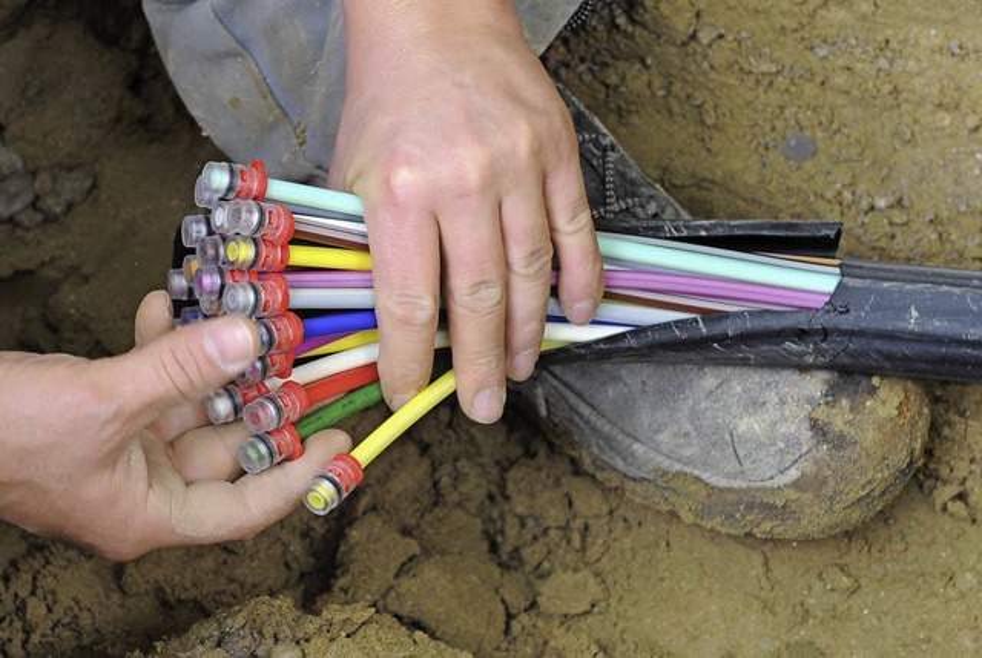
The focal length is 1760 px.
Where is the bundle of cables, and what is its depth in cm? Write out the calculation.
Pixel: (339, 335)
Edge pixels: (180, 316), (972, 359)
Size in pixels = √((972 - 180)² + (359 - 316)²) = 793 px
True size ≈ 28.2 cm
Distance = focal length × true size / size in pixels = 1760 × 28.2 / 793 = 62.6 cm
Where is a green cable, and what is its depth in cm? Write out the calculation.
Pixel: (717, 266)
Edge pixels: (597, 241), (837, 284)
Size in pixels = √((837 - 597)² + (284 - 241)²) = 244 px
True size ≈ 8.9 cm
Distance = focal length × true size / size in pixels = 1760 × 8.9 / 244 = 64.2 cm
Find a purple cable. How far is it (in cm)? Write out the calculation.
Pixel: (629, 279)
Edge pixels: (284, 275), (827, 298)
Size in pixels = √((827 - 284)² + (298 - 275)²) = 543 px
True size ≈ 19.8 cm
Distance = focal length × true size / size in pixels = 1760 × 19.8 / 543 = 64.2 cm
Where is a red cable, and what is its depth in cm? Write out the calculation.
Pixel: (341, 382)
Edge pixels: (307, 396), (378, 368)
Size in pixels = √((378 - 307)² + (396 - 368)²) = 76 px
True size ≈ 2.8 cm
Distance = focal length × true size / size in pixels = 1760 × 2.8 / 76 = 64.8 cm
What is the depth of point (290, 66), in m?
0.713
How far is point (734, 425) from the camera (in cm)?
68.2
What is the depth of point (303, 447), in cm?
63.1
